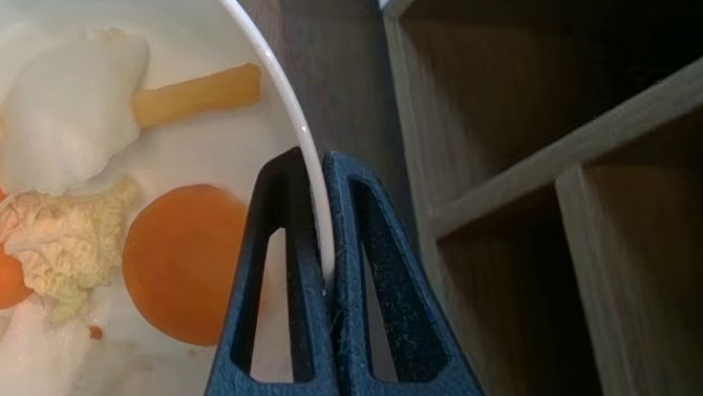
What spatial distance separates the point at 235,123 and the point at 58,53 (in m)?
0.041

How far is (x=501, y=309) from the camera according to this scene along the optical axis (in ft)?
1.554

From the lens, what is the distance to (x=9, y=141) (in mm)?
136

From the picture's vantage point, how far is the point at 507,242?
493 mm

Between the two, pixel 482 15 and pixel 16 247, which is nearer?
pixel 16 247

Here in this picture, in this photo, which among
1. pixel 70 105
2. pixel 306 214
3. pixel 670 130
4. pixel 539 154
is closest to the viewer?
pixel 306 214

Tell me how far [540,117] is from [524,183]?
0.594 feet

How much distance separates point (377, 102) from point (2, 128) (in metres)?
0.569

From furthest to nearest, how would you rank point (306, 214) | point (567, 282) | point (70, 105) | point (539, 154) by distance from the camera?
point (567, 282) → point (539, 154) → point (70, 105) → point (306, 214)

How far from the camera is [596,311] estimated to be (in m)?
0.360

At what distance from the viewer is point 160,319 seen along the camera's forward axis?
14.7cm

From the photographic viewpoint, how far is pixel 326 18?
0.705 meters

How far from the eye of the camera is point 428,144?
1.710 feet

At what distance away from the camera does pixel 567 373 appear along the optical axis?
18.79 inches

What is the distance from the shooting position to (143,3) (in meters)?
0.129

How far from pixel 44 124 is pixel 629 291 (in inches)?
12.11

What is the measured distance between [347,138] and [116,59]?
0.529 m

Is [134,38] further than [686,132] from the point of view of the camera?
No

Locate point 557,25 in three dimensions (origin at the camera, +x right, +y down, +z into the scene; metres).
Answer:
(0.167, -0.141, 0.581)

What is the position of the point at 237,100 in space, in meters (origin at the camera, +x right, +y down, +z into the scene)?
(-0.022, -0.019, 0.130)

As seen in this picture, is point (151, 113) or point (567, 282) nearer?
point (151, 113)

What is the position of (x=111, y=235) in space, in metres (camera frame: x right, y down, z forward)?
(-0.053, 0.008, 0.144)

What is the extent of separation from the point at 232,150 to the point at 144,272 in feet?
0.112
